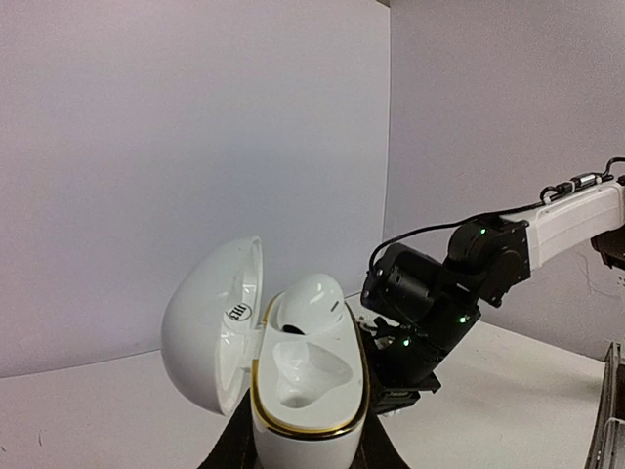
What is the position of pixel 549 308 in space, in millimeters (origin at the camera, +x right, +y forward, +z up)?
(607, 651, -196)

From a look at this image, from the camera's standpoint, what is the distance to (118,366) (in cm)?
52.0

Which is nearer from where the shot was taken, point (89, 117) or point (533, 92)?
point (89, 117)

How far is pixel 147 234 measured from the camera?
0.581 meters

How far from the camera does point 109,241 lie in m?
0.535

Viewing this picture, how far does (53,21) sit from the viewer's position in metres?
0.380

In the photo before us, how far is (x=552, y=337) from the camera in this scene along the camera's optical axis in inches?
25.23

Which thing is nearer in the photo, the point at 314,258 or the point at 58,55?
the point at 58,55

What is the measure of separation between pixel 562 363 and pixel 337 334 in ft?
2.497

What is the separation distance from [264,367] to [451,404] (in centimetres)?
53.9

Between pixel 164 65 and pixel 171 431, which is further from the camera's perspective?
pixel 164 65

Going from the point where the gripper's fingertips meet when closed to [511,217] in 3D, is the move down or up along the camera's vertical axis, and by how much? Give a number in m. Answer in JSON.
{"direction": "up", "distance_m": 0.064}

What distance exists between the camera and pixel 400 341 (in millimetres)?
320

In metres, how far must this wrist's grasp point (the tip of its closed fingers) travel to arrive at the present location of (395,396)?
0.269

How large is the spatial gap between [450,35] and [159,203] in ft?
2.866

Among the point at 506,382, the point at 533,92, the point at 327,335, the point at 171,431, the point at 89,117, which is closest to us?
the point at 327,335

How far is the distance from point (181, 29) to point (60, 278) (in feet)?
1.698

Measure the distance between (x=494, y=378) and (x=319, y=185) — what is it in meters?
0.603

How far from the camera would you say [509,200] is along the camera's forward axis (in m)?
0.726

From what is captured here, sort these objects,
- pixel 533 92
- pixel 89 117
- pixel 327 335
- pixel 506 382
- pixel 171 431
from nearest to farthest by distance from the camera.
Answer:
pixel 327 335
pixel 171 431
pixel 89 117
pixel 506 382
pixel 533 92

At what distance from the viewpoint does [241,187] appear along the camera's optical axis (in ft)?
2.284

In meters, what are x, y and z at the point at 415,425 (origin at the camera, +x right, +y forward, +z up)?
(0.169, 0.423, -0.297)

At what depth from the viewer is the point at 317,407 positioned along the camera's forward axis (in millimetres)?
61

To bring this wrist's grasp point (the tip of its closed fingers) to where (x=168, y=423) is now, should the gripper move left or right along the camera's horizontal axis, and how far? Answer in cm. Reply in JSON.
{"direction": "left", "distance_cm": 19.8}

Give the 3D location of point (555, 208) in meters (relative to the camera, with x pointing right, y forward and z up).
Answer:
(0.265, 0.281, 0.021)

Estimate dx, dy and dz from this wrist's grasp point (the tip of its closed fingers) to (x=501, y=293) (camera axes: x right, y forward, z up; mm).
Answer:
(191, 185, -10)

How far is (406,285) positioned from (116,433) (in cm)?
44.1
